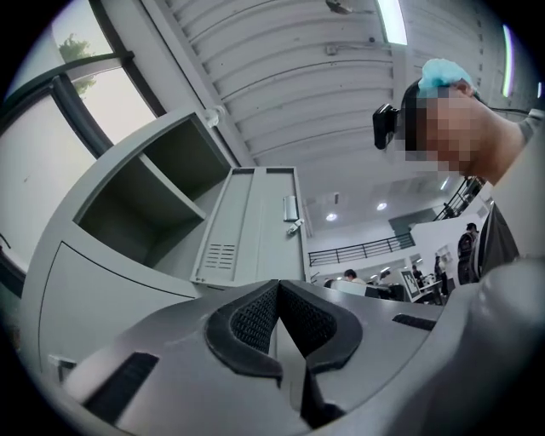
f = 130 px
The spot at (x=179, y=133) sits 12.8 inches from the camera.
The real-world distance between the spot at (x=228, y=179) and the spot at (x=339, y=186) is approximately 62.7 inches.
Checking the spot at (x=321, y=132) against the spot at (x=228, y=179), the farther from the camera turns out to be the spot at (x=321, y=132).
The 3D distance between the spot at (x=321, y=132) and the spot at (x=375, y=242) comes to 253.0 inches.
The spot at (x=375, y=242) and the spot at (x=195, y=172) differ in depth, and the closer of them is the spot at (x=195, y=172).
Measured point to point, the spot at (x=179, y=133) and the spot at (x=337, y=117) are 58.1 inches apart.
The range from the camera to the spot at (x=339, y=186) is 64.0 inches.
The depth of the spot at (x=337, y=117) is 43.1 inches.
